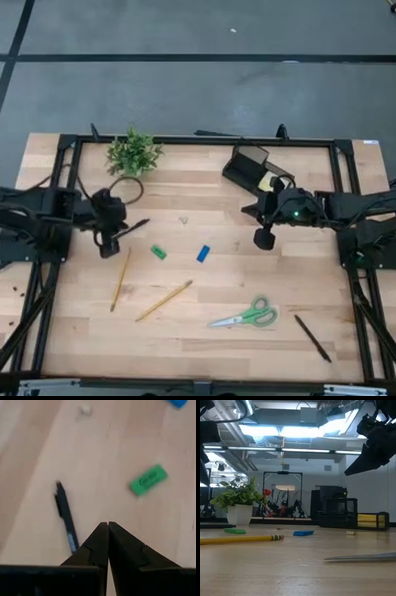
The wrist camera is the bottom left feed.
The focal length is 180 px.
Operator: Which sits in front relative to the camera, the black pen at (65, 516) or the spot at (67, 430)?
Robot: black pen at (65, 516)
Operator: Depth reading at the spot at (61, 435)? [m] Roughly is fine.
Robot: 0.23
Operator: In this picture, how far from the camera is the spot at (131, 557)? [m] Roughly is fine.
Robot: 0.06
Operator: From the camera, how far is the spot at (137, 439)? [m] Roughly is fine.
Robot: 0.24
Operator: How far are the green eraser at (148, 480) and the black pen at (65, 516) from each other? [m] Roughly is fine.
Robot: 0.11
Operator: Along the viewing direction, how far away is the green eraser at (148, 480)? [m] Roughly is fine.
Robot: 0.22
